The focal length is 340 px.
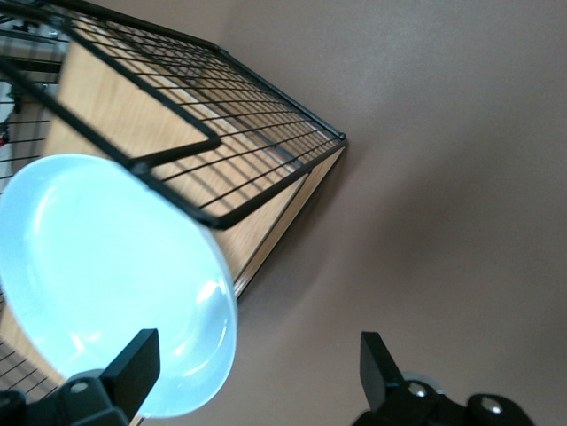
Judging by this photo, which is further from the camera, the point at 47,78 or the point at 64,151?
the point at 47,78

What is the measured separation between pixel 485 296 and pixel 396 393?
0.27 m

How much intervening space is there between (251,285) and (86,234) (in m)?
0.21

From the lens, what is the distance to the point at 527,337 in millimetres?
324

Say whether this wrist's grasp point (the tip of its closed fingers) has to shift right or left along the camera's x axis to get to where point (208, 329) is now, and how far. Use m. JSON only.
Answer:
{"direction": "left", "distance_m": 0.039}

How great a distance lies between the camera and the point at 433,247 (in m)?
0.33

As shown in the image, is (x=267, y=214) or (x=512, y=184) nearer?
(x=267, y=214)

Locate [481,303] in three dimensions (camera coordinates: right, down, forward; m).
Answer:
(0.189, 0.086, 0.329)

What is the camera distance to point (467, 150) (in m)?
0.29

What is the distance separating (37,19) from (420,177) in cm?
29.3

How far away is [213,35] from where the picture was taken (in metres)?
0.33

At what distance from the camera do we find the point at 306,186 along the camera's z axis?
0.33 metres

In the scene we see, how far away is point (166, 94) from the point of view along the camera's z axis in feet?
0.53

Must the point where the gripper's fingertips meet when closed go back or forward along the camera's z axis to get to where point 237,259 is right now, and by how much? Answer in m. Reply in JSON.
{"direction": "forward", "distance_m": 0.043}

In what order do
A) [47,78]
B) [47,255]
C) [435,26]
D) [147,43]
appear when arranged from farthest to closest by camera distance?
[47,78]
[435,26]
[47,255]
[147,43]

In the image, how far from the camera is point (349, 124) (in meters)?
0.32

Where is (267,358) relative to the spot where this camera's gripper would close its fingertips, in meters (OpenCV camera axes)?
(-0.013, 0.122, 0.268)

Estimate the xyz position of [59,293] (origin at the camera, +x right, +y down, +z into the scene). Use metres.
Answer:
(-0.173, 0.060, 0.260)

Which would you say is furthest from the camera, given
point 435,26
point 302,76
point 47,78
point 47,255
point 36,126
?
point 36,126

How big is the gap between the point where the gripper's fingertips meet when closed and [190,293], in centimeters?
7.8

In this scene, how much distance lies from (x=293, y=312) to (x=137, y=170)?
13.09 inches

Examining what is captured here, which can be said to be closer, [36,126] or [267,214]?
[267,214]

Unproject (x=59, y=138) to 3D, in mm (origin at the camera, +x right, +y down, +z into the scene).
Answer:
(-146, -49, 220)

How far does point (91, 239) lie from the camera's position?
0.771ft

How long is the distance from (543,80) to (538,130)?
38 mm

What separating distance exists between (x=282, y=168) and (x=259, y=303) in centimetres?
27.5

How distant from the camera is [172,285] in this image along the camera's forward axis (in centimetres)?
22.6
